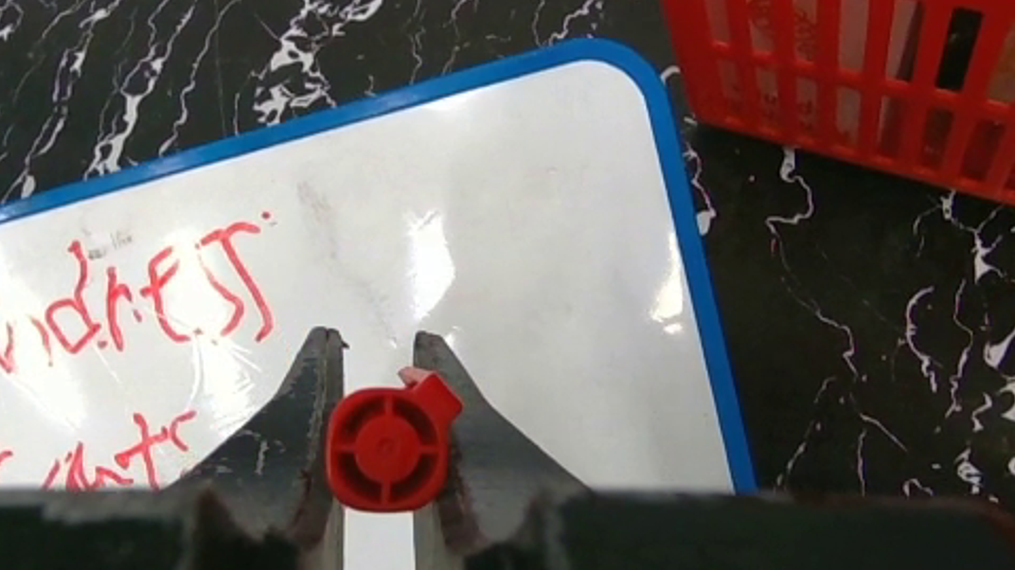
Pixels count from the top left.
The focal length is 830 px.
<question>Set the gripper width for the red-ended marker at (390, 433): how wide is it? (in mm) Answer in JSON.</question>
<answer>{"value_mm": 13}</answer>
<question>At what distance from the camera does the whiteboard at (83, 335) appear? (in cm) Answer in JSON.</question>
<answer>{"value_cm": 25.4}</answer>
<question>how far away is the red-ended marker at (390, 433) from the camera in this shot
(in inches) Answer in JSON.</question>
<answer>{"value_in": 3.6}</answer>
